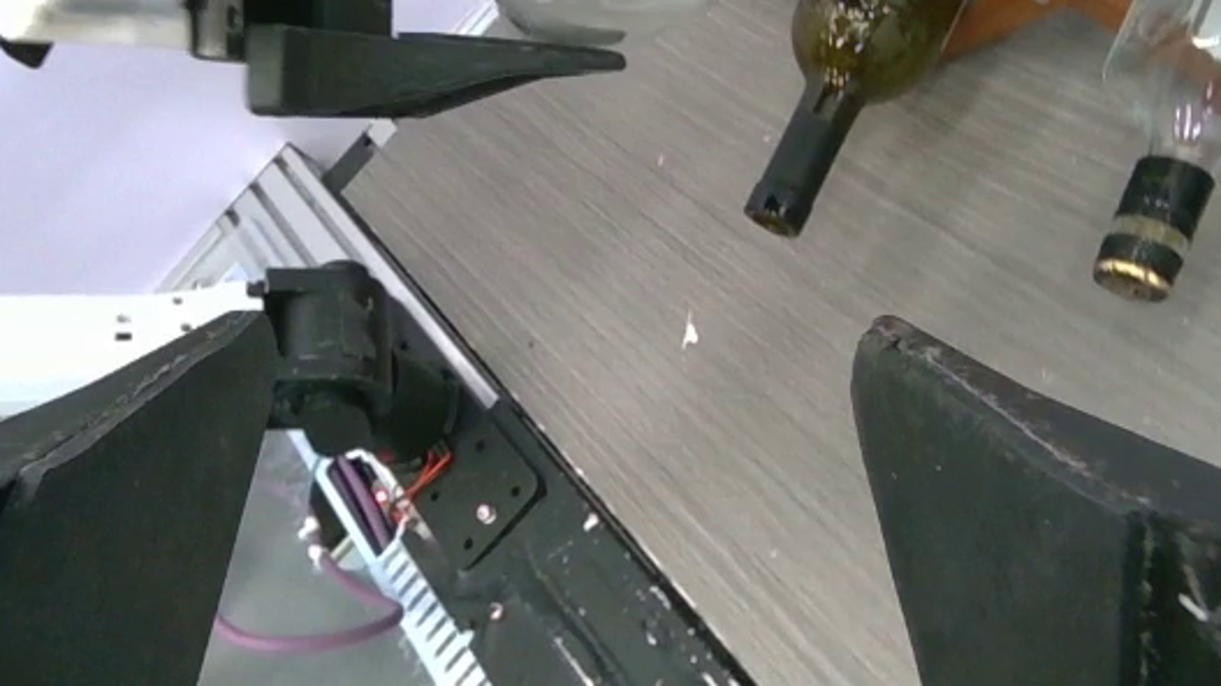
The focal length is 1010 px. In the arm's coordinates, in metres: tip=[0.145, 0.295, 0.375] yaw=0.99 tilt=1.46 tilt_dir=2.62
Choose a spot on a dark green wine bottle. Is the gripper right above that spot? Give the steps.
Dark green wine bottle: pixel (867, 22)
Spot straight below the gripper: (992, 669)
Error right in the picture ≈ 0.021 m (measured parallel to the ground, though from here the point appears left of the landing spot)
Error up in the picture ≈ 0.269 m
Picture right, in the arm's axes = (cos(yaw), sin(yaw)) = (cos(0.99), sin(0.99)) = (0.549, 0.836)
Picture up, in the arm's axes = (-sin(yaw), cos(yaw)) = (-0.836, 0.549)
Move = error right × picture right + error up × picture up = 0.021 × (0.549, 0.836) + 0.269 × (-0.836, 0.549) = (-0.213, 0.165) m
New position = tip + move = (0.145, 0.295) + (-0.213, 0.165) = (-0.068, 0.460) m
Distance to move = √((-0.213)² + 0.165²) = 0.269 m
Lined up (within 0.02 m)? 0.269 ≥ 0.02, so no
